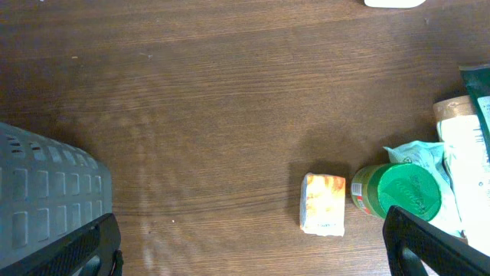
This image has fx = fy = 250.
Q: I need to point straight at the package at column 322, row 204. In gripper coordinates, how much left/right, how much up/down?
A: 0.098 m right, 0.142 m down
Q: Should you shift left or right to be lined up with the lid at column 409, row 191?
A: Right
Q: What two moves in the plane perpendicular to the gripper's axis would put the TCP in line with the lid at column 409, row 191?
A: 0.174 m right, 0.094 m down
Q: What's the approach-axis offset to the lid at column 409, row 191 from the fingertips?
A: 0.141 m
